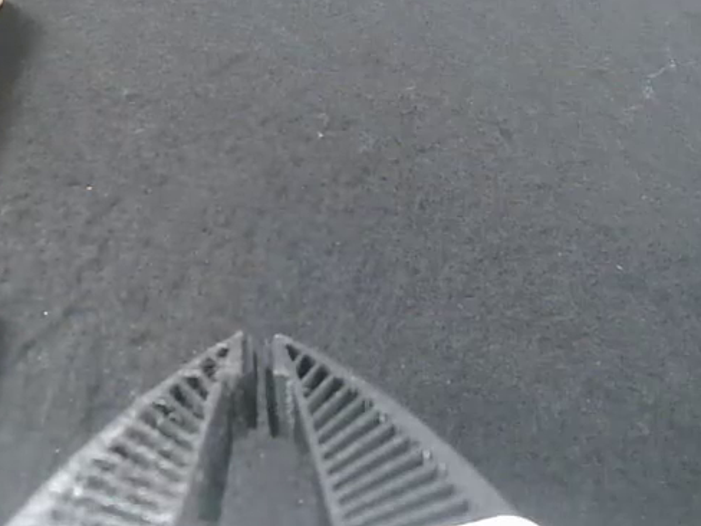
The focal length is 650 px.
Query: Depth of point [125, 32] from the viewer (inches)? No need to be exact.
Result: 11 inches
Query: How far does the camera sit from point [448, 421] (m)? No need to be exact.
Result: 0.21 meters
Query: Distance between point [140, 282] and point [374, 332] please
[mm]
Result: 84 millimeters
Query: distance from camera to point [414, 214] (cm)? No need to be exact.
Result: 25 centimeters
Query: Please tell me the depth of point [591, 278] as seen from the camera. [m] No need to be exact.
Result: 0.24 meters
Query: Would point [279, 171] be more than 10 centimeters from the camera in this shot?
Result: yep
